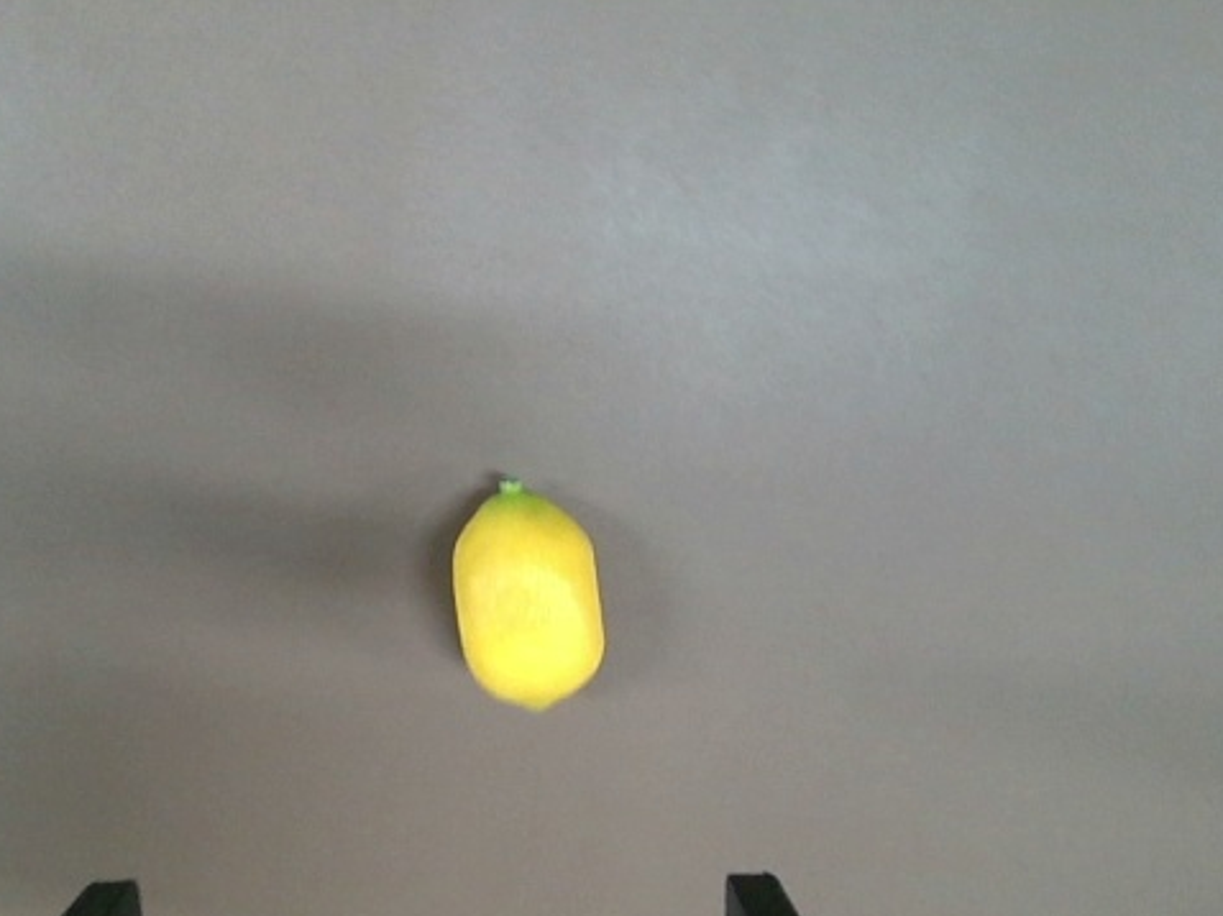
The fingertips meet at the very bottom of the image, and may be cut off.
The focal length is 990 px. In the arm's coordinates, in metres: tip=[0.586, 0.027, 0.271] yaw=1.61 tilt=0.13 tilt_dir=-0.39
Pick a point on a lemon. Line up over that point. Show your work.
Lemon: pixel (523, 561)
Spot straight below the gripper: (497, 558)
Offset right in the image ≈ 0.009 m
Offset up in the image ≈ -0.001 m
Image right, in the arm's axes = (cos(yaw), sin(yaw)) = (cos(1.61), sin(1.61)) = (-0.039, 0.999)
Image up, in the arm's axes = (-sin(yaw), cos(yaw)) = (-0.999, -0.039)
Move = offset right × image right + offset up × image up = 0.009 × (-0.039, 0.999) + (-0.001) × (-0.999, -0.039) = (0.001, 0.009) m
Target = tip + move = (0.586, 0.027) + (0.001, 0.009) = (0.587, 0.036) m
Distance to move = √(0.001² + 0.009²) = 0.009 m
Lined up already (within 0.02 m)? 0.009 < 0.02, so yes
